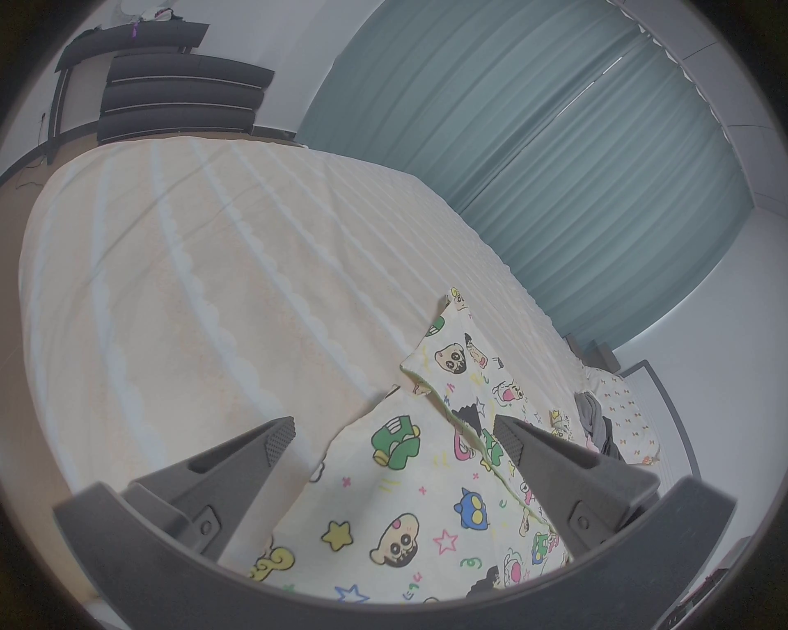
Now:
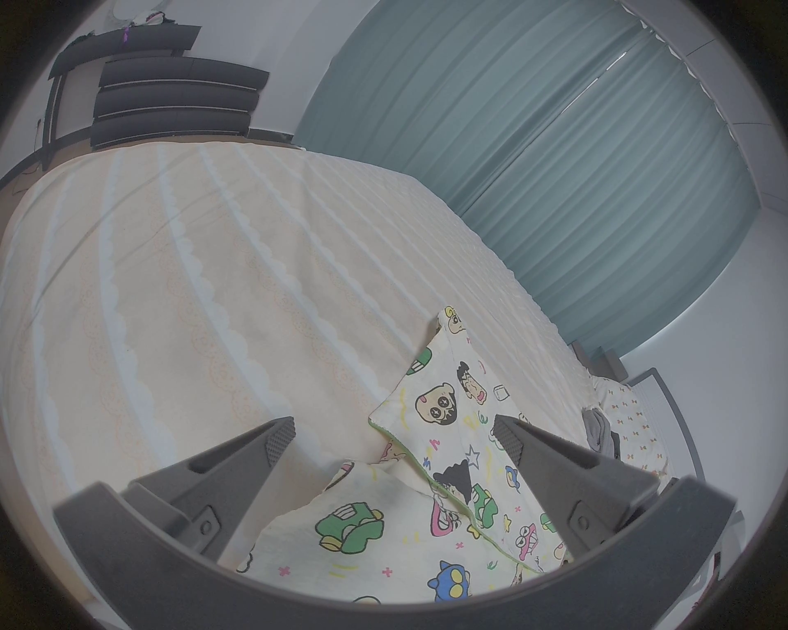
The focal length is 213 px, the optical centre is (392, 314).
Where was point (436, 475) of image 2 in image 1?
[454, 411]
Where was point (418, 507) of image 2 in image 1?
[444, 431]
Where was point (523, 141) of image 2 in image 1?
[519, 143]
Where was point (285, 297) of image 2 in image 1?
[331, 273]
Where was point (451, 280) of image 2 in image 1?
[454, 270]
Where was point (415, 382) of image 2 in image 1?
[433, 341]
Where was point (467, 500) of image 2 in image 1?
[478, 435]
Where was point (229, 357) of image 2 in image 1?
[296, 312]
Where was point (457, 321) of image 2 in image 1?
[460, 300]
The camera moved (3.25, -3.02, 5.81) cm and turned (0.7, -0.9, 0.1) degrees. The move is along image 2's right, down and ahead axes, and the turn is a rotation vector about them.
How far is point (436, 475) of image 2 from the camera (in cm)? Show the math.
Match in image 1: (454, 411)
Lens distortion: too large to triangulate
Depth ~ 15.2 cm
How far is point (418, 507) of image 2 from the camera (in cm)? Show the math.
Match in image 1: (444, 431)
Lens distortion: too large to triangulate
Depth ~ 12.3 cm
